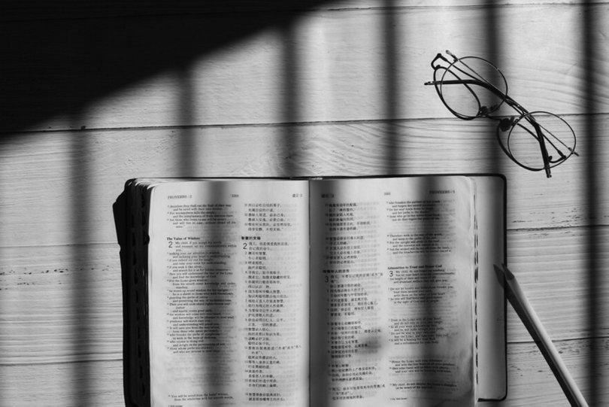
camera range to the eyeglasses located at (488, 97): 23.9 in
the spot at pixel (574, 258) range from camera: 23.9 in
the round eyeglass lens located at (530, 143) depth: 23.8 in
